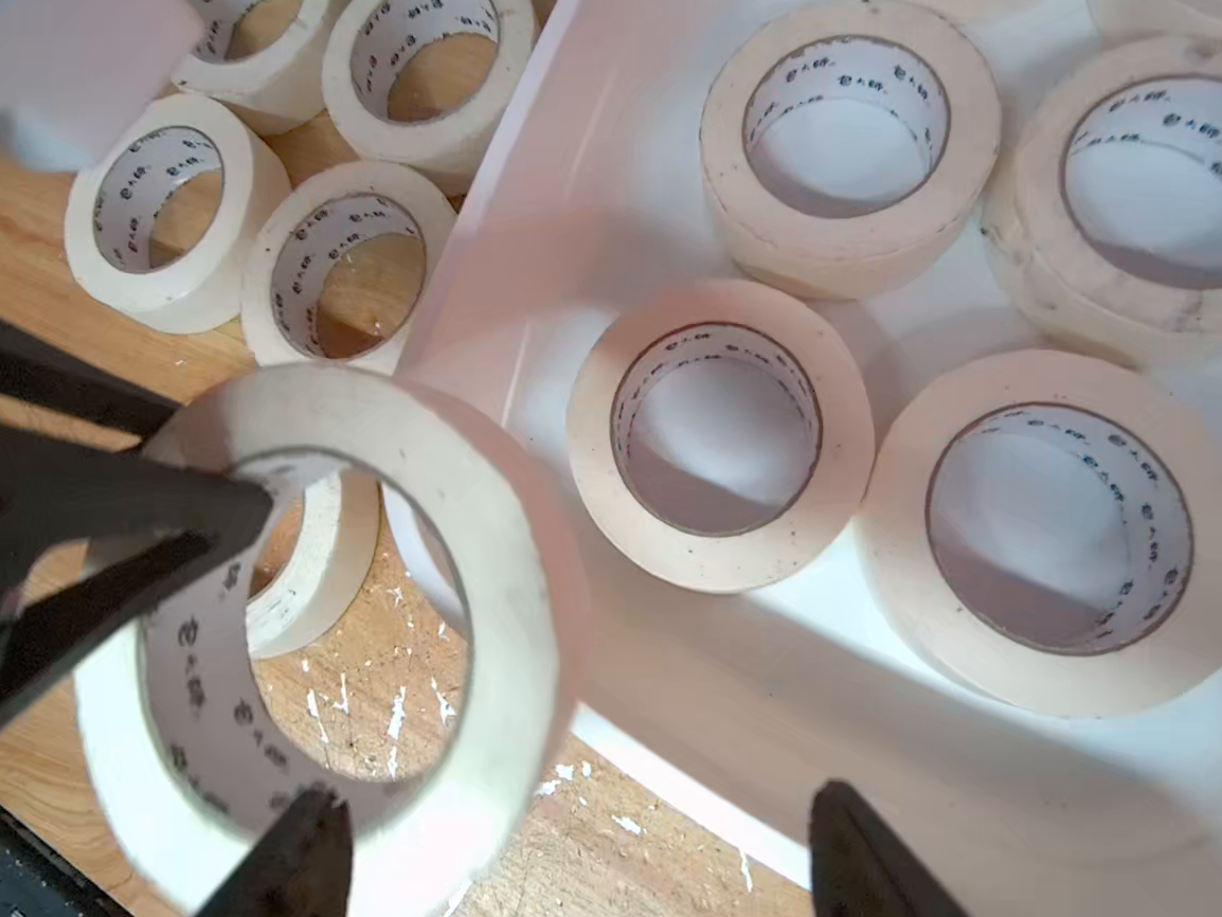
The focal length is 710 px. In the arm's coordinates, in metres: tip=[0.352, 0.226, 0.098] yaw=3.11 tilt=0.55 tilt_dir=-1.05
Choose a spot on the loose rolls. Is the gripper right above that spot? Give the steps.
Loose rolls: pixel (182, 304)
Where the gripper would land: (713, 596)
Gap right in the image ≈ -0.232 m
Gap up in the image ≈ 0.098 m
Image right, in the arm's axes = (cos(yaw), sin(yaw)) = (cos(3.11), sin(3.11)) = (-1.000, 0.032)
Image up, in the arm's axes = (-sin(yaw), cos(yaw)) = (-0.032, -1.000)
Move = gap right * image right + gap up * image up = -0.232 * (-1.000, 0.032) + 0.098 * (-0.032, -1.000) = (0.229, -0.105) m
Target = tip + move = (0.352, 0.226) + (0.229, -0.105) = (0.581, 0.121) m
Length of the move = sqrt(0.229^2 + (-0.105)^2) = 0.252 m
Lined up (within 0.02 m)? 0.252 >= 0.02, so no
